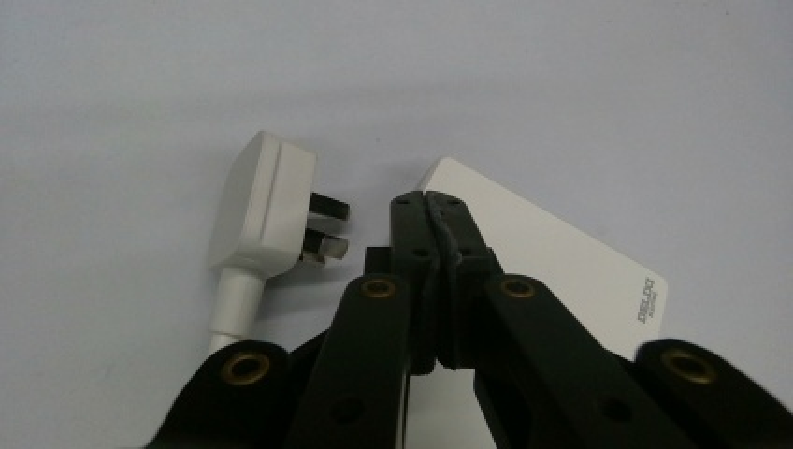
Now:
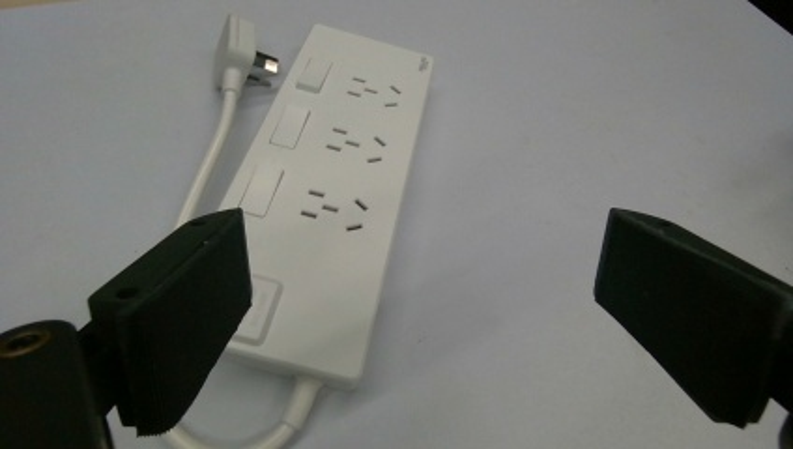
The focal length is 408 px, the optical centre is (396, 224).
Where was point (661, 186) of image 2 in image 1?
out of view
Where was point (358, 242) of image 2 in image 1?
out of view
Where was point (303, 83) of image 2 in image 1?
hidden
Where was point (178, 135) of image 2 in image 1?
[105, 376]
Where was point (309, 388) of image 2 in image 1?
out of view
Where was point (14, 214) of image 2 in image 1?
out of view
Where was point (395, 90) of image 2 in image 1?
hidden
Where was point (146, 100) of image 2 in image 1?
[63, 265]
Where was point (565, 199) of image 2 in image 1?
out of view
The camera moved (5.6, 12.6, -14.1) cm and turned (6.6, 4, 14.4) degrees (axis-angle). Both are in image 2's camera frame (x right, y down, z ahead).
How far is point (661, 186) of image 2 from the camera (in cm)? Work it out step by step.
Same point in image 1: out of view, so can't triangulate
Depth by eye ≈ 28.5 cm
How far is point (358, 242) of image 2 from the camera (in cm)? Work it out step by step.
Same point in image 1: out of view, so can't triangulate
Depth by eye ≈ 19.8 cm
